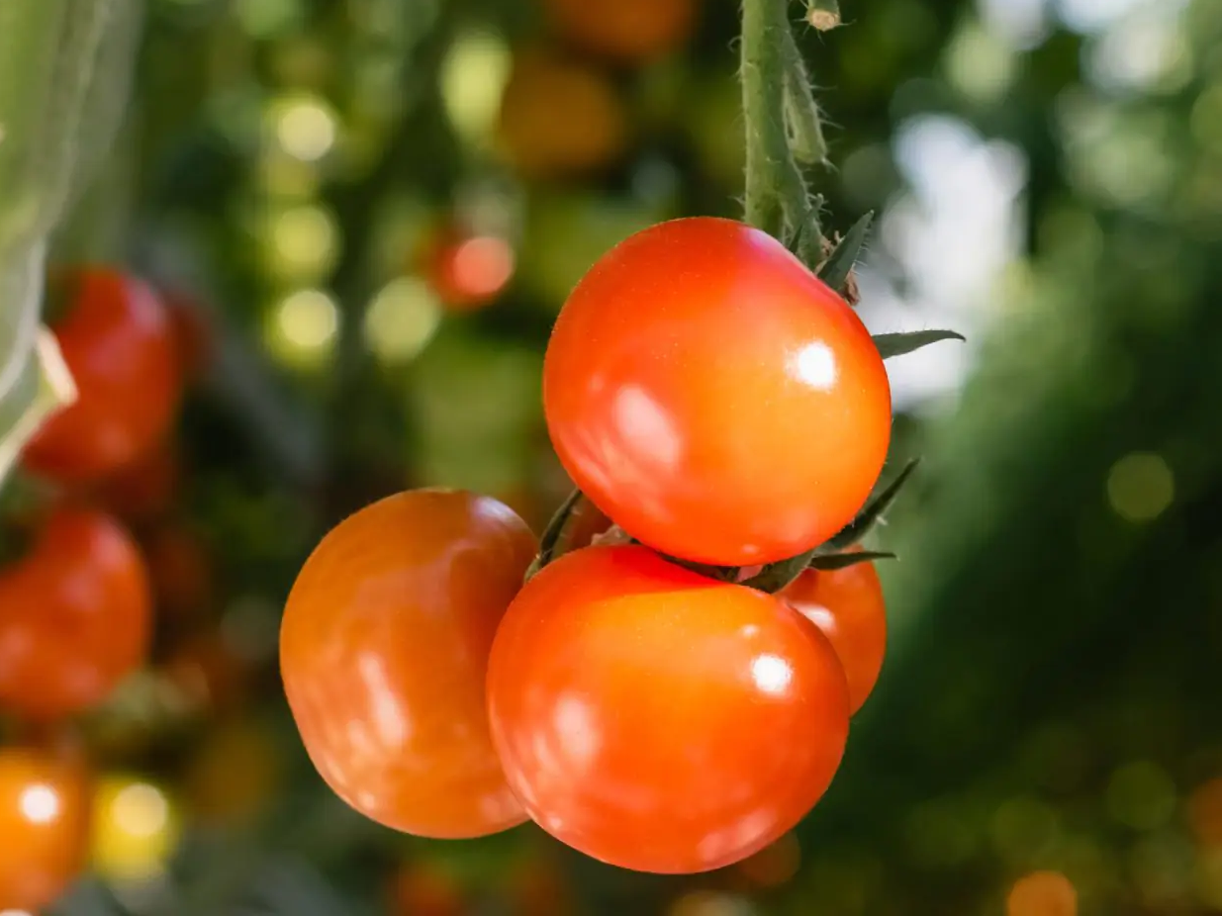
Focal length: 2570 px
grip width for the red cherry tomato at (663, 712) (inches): 1.6
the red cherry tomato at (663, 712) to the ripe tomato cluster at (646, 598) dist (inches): 0.5
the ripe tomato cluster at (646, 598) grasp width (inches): 3.0
